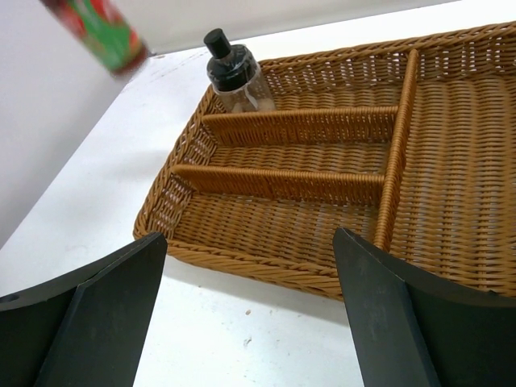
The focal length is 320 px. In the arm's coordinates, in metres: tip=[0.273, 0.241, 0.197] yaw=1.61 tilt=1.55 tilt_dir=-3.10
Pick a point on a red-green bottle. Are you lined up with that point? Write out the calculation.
Red-green bottle: at (93, 20)
Where the gripper would land, going straight down: (336, 333)
Gap right in the picture ~ -0.143 m
Gap up in the picture ~ 0.252 m
Picture right, in the arm's axes = (cos(yaw), sin(yaw)) = (cos(1.61), sin(1.61)) = (-0.039, 0.999)
Picture up, in the arm's axes = (-sin(yaw), cos(yaw)) = (-0.999, -0.039)
Move = gap right * picture right + gap up * picture up = -0.143 * (-0.039, 0.999) + 0.252 * (-0.999, -0.039) = (-0.246, -0.153) m
Target = tip + move = (0.273, 0.241) + (-0.246, -0.153) = (0.027, 0.088) m
Distance to move = sqrt((-0.246)**2 + (-0.153)**2) = 0.290 m
Lined up (within 0.02 m)? 0.290 >= 0.02, so no
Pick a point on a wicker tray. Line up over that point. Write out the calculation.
Wicker tray: at (253, 191)
Where the gripper would land, going straight down: (336, 333)
Gap right in the picture ~ -0.065 m
Gap up in the picture ~ 0.159 m
Picture right, in the arm's axes = (cos(yaw), sin(yaw)) = (cos(1.61), sin(1.61)) = (-0.039, 0.999)
Picture up, in the arm's axes = (-sin(yaw), cos(yaw)) = (-0.999, -0.039)
Move = gap right * picture right + gap up * picture up = -0.065 * (-0.039, 0.999) + 0.159 * (-0.999, -0.039) = (-0.156, -0.071) m
Target = tip + move = (0.273, 0.241) + (-0.156, -0.071) = (0.117, 0.170) m
Distance to move = sqrt((-0.156)**2 + (-0.071)**2) = 0.171 m
Already lined up (within 0.02 m)? 0.171 >= 0.02, so no
